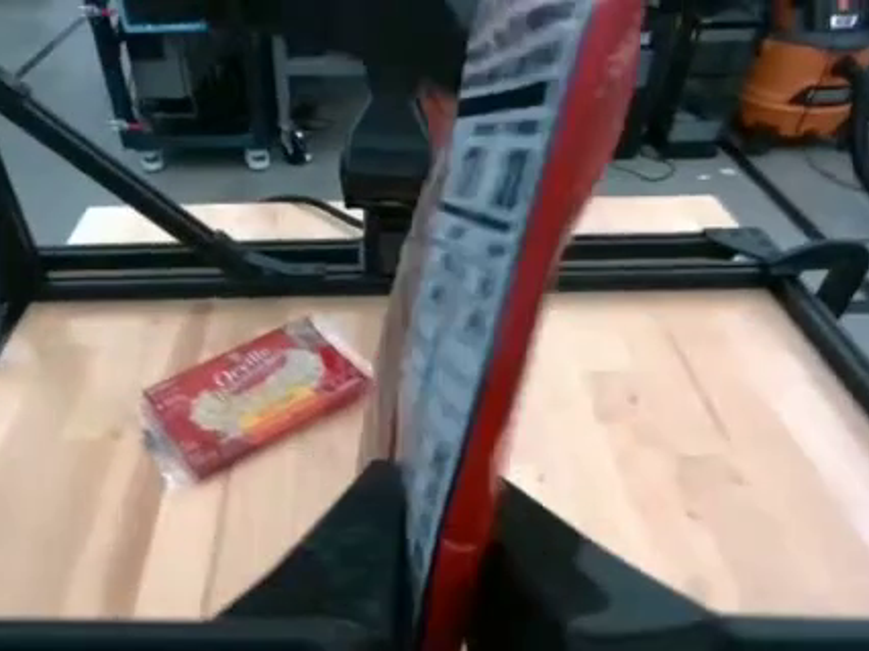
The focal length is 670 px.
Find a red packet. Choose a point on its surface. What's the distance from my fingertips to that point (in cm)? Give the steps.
Where the fingertips would meet: pixel (413, 485), depth ~ 10.9 cm
Red packet: pixel (221, 409), depth ~ 51.5 cm
Forward = object depth - fingertip depth = 51.5 - 10.9 = 40.6 cm
Right of the fingertips ~ -11.0 cm
Down from the fingertips ~ 1.0 cm
Straight-line distance = sqrt(forward**2 + right**2 + down**2) = sqrt(40.6**2 + (-11.0)**2 + 1.0**2) = 42.1 cm
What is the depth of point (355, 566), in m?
0.068
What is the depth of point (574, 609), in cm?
6.0
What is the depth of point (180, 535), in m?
0.443
